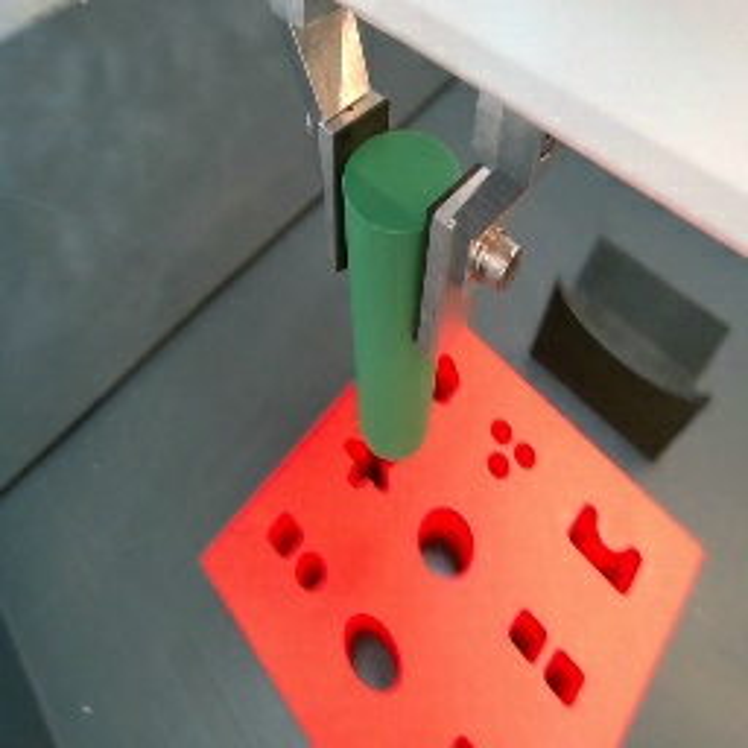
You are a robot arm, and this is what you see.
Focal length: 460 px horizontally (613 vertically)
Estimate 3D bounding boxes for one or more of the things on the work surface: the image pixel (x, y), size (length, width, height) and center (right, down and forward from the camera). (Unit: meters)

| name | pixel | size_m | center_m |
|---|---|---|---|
| black curved block | [623, 340] | [0.118, 0.114, 0.064] | [0.217, -0.028, 0.383] |

